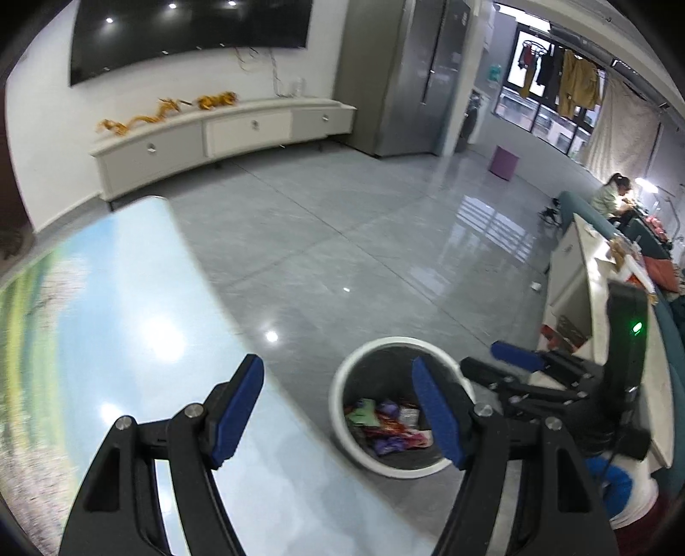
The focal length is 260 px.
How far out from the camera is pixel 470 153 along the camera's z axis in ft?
9.834

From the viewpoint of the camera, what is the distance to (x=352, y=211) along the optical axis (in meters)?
1.264

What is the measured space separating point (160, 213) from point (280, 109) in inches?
58.13

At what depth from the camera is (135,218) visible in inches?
11.08

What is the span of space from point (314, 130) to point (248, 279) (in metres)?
1.363

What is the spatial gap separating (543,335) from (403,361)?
2.026 ft

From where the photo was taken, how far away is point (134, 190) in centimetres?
116.2

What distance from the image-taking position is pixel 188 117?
40.04 inches

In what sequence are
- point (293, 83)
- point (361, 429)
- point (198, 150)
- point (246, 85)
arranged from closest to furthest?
point (361, 429)
point (198, 150)
point (246, 85)
point (293, 83)

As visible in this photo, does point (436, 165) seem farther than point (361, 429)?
Yes

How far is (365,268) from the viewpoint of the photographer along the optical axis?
3.229 ft

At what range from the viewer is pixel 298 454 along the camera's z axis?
14.7cm

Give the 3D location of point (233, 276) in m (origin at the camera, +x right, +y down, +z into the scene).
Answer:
(-0.364, -0.041, 0.860)

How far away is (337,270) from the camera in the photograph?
3.139 feet

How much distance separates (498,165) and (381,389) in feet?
9.987

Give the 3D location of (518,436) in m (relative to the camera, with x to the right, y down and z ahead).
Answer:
(0.058, 0.048, 0.060)

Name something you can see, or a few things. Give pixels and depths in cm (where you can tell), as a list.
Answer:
- white counter (600, 291)
- round white-rimmed trash bin (343, 381): 39.4 cm

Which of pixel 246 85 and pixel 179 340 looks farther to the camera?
pixel 246 85
